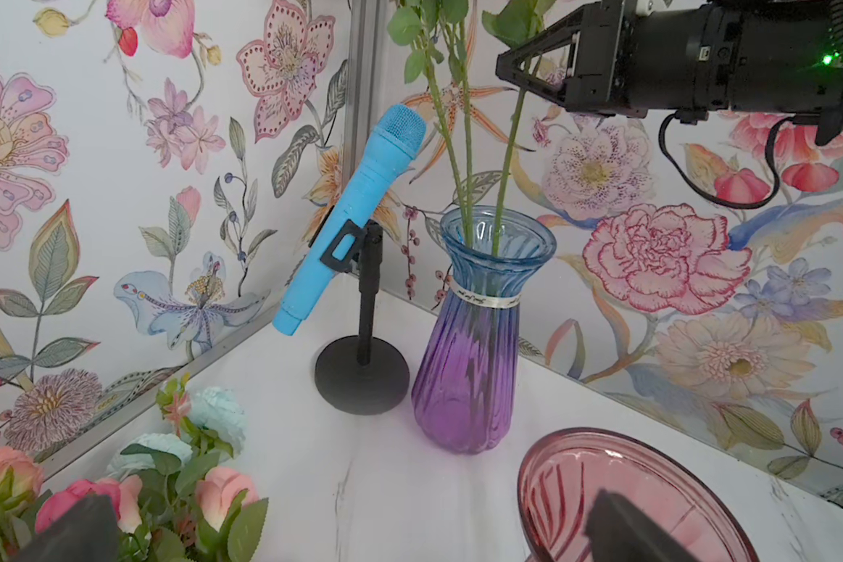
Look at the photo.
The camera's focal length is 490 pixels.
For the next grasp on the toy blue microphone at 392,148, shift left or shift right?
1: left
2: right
2
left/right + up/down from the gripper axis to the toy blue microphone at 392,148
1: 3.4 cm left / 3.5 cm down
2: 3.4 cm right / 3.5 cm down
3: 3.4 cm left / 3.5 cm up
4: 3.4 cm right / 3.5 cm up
2
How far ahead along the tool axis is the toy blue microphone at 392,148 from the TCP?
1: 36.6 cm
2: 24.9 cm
1
